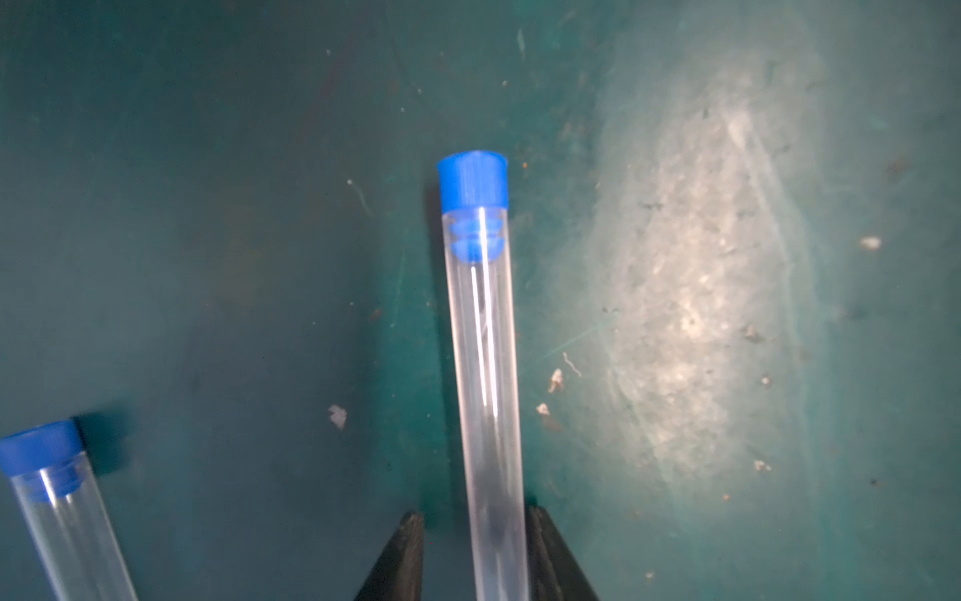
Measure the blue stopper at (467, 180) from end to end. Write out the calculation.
Physical size ~ 1.5 cm
Endpoints: (440, 183), (506, 178)
Apparent size = sqrt((506 - 440)**2 + (183 - 178)**2) = 66 px
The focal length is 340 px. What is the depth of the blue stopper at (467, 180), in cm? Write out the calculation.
Depth = focal length * physical size / apparent size = 340 * 1.5 / 66 = 7.7 cm
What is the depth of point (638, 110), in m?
0.077
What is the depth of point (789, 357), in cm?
8.1
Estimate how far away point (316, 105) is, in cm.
8.4
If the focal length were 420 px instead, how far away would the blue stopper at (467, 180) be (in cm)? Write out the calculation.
Depth = focal length * physical size / apparent size = 420 * 1.5 / 66 = 9.5 cm
